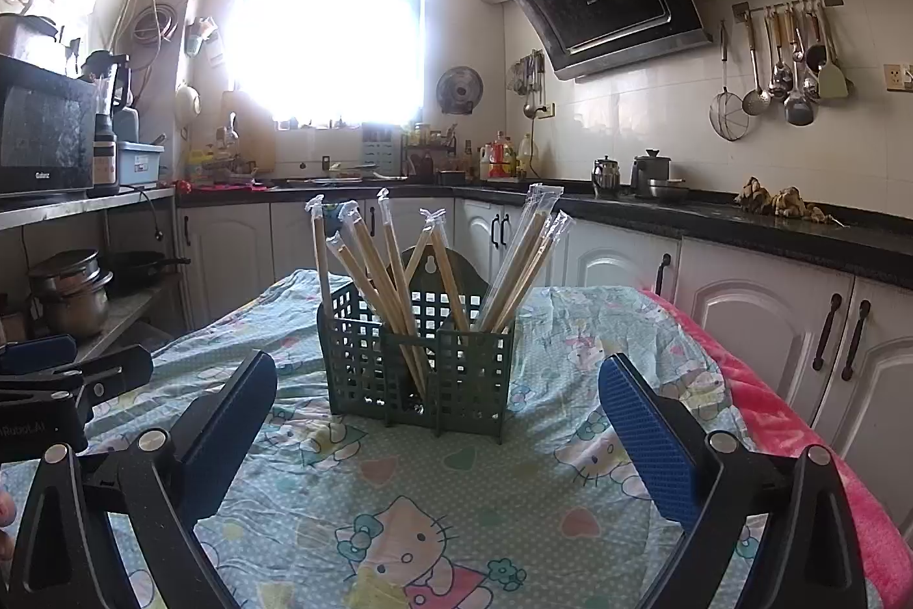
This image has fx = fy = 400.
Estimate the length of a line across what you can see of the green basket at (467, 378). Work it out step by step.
Real span ≈ 17.5 cm
Edges: (404, 422), (427, 245)
Span in the image = sqrt((427 - 404)^2 + (422 - 245)^2) = 178 px
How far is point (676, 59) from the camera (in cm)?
117.0
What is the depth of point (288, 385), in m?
0.415
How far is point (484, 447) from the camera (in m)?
0.319
